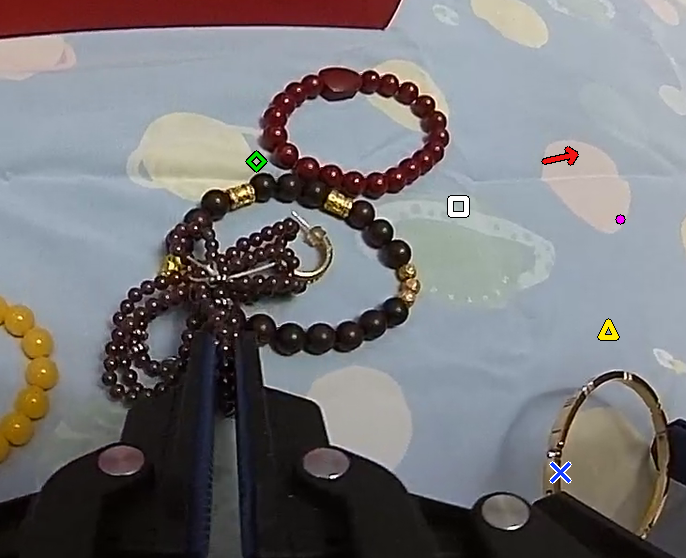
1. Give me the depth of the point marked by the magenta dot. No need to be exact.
Approximately 221 millimetres.
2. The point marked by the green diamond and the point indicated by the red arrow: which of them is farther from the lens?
The point indicated by the red arrow, it's more distant.
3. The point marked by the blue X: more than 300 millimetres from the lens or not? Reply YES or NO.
NO
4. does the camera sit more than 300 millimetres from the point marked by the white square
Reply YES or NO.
NO
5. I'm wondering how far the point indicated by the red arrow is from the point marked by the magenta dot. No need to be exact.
My estimate is 34 millimetres.
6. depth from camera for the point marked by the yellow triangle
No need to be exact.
It's roughly 192 millimetres from the lens.
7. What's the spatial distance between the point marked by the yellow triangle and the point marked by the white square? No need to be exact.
~71 millimetres
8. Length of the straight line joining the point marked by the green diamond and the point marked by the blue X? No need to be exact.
I get 132 millimetres.
